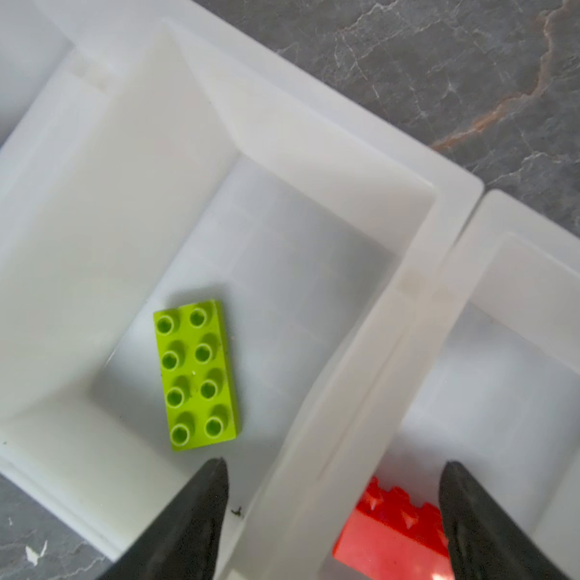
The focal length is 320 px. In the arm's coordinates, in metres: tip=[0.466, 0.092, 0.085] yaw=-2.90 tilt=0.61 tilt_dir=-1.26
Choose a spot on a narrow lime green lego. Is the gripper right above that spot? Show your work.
Narrow lime green lego: at (192, 337)
Going straight down, the gripper lands at: (332, 475)
Error right in the picture ≈ -0.070 m
Error up in the picture ≈ 0.038 m
Picture right, in the arm's axes = (cos(yaw), sin(yaw)) = (cos(-2.90), sin(-2.90)) = (-0.971, -0.239)
Picture up, in the arm's axes = (-sin(yaw), cos(yaw)) = (0.239, -0.971)
Move = error right × picture right + error up × picture up = -0.070 × (-0.971, -0.239) + 0.038 × (0.239, -0.971) = (0.077, -0.020) m
Target = tip + move = (0.466, 0.092) + (0.077, -0.020) = (0.543, 0.072) m
Length of the move = √(0.077² + (-0.020)²) = 0.080 m
Lined up (within 0.02 m)? 0.080 ≥ 0.02, so no
